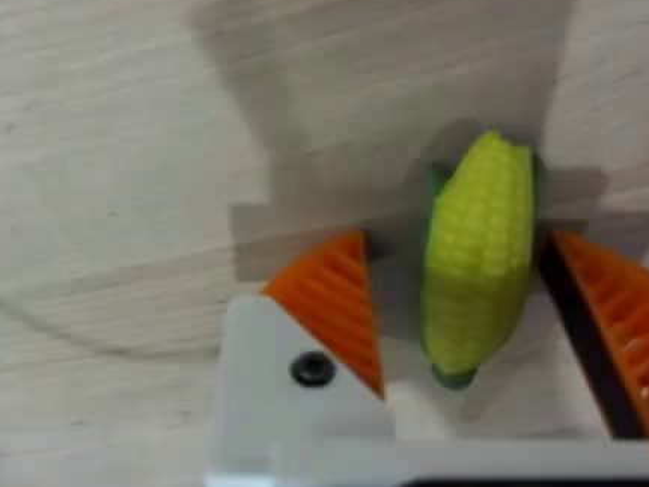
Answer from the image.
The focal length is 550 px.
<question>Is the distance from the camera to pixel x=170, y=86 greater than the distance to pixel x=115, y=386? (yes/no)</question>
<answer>No</answer>
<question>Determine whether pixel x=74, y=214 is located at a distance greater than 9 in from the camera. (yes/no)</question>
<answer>No</answer>
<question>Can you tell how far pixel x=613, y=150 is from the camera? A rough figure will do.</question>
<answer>Approximately 7 in</answer>
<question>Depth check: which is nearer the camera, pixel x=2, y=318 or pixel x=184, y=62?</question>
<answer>Pixel x=184, y=62</answer>
